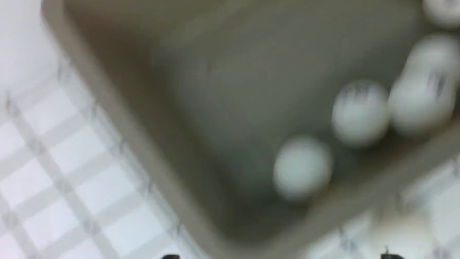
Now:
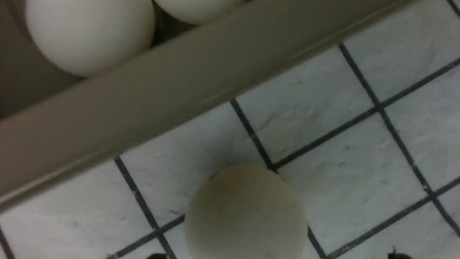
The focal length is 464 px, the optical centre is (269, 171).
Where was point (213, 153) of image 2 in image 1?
[379, 210]
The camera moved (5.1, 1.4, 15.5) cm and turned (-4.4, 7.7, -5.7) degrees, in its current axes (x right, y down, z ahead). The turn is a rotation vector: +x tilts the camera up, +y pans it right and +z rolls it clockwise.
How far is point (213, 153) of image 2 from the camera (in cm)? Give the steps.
Match in image 1: (379, 210)
Lens distortion: small
Without the rotation = (379, 210) rotated by (4.4, -7.7, 5.7) degrees = (312, 181)
Shift in x = 312 − 213 = 99 px
Pixels from centre = 312 − 269 = 43 px
Depth = (focal length × move right − pixels from centre × move ahead) ÷ shift = (464 × 5.1 − 43 × 15.5) ÷ 99 = (2366.4 − 666.5) ÷ 99 = 1699.9 ÷ 99 = 17.2 cm
